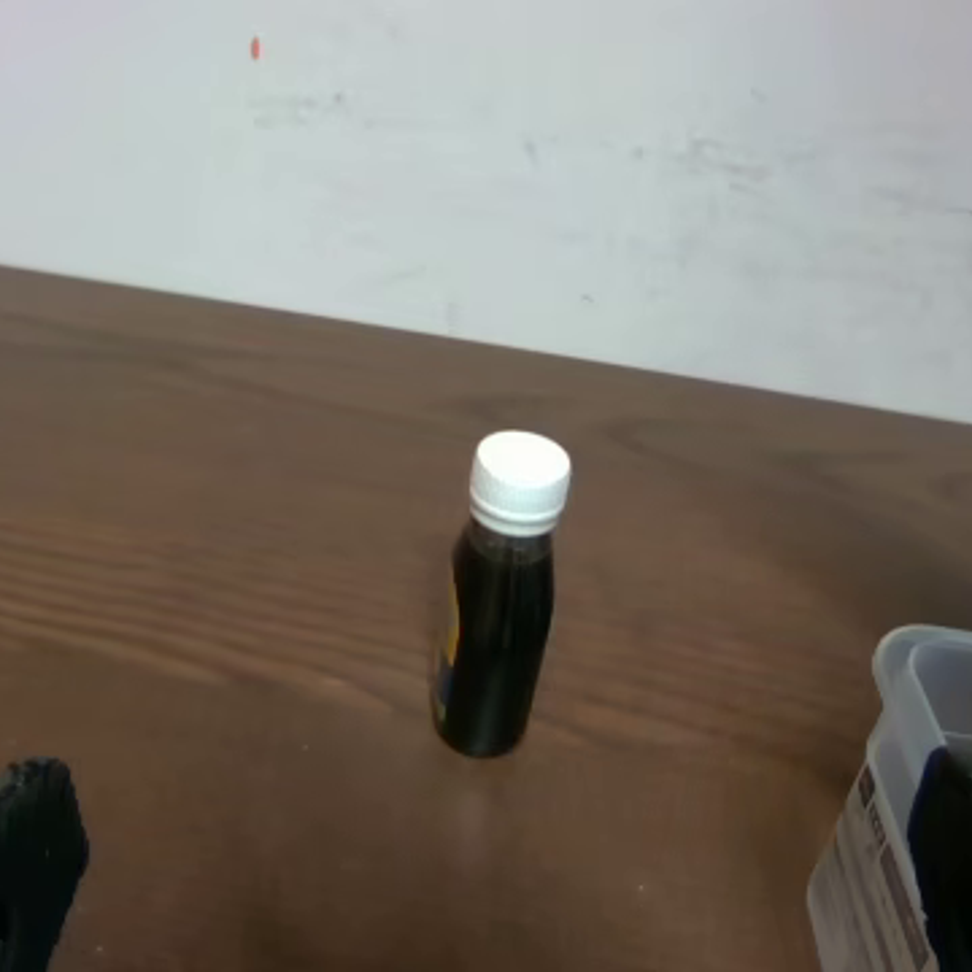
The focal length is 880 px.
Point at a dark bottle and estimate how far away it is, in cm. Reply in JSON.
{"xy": [519, 473], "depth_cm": 25.9}
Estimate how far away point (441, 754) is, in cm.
30.9
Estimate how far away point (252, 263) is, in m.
0.609
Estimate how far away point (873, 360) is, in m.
0.596
